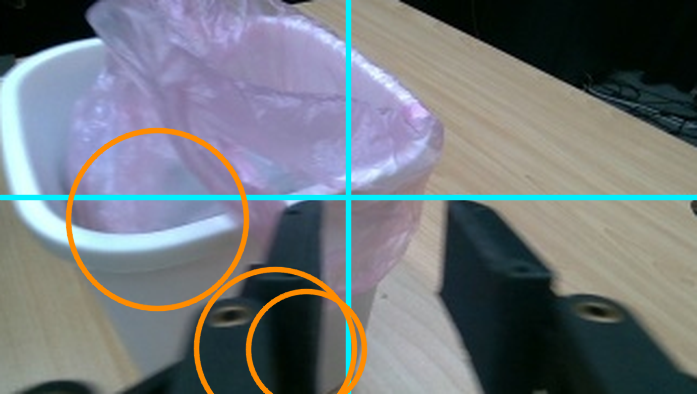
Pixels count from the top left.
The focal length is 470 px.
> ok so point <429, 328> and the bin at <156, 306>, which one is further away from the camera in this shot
Checking point <429, 328> against the bin at <156, 306>, the farther from the camera turns out to be point <429, 328>.
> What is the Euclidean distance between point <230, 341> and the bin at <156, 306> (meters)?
The real-world distance between point <230, 341> and the bin at <156, 306> is approximately 0.077 meters.
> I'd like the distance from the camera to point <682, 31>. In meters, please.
Point <682, 31> has a depth from the camera of 1.850 meters.
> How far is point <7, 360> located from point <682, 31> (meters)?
Straight-line distance, point <7, 360> to point <682, 31>: 2.308 meters.
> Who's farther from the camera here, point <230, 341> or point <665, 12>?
As for point <230, 341> and point <665, 12>, the farther away is point <665, 12>.
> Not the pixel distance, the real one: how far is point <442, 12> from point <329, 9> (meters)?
Taking depth into account, point <442, 12> and point <329, 9> are 1.178 meters apart.
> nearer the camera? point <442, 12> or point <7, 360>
Of point <442, 12> and point <7, 360>, the camera is closer to point <7, 360>.
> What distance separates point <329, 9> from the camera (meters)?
From the lens, point <329, 9> is about 0.647 meters away.
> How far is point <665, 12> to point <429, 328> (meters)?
The Euclidean distance from point <665, 12> to point <429, 328> measures 2.143 meters.
